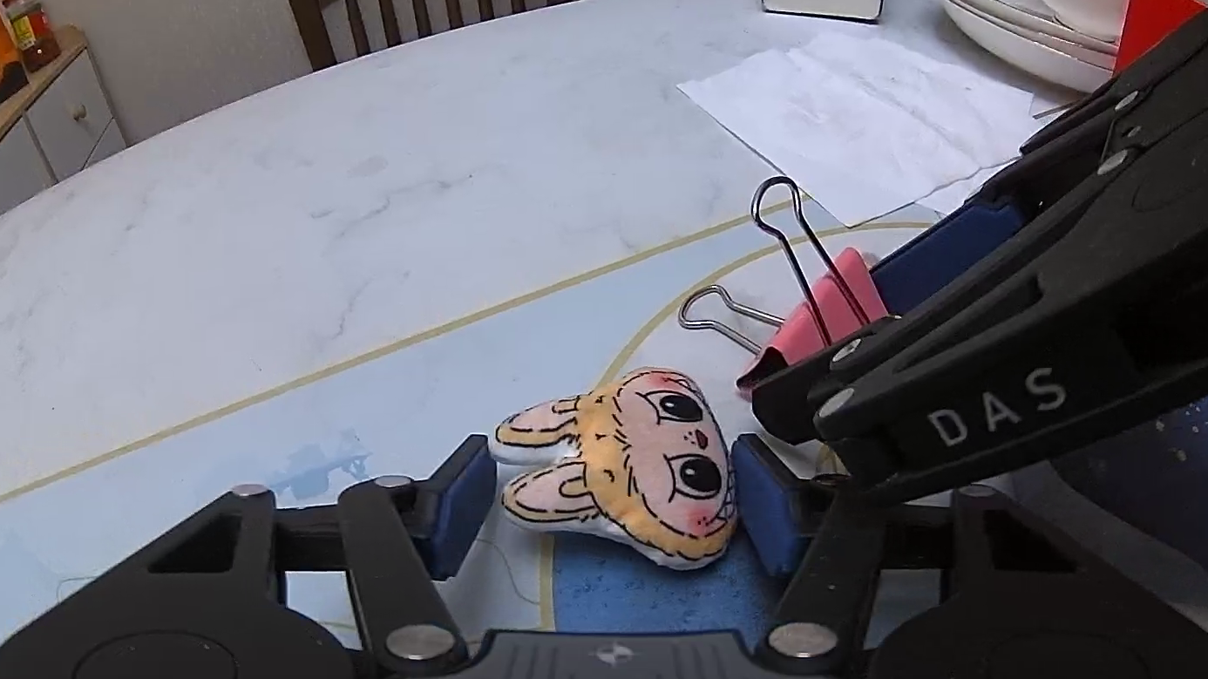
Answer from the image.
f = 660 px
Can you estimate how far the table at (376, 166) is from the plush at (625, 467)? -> 23.4 cm.
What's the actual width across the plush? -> 5.2 cm.
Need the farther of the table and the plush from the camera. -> The table.
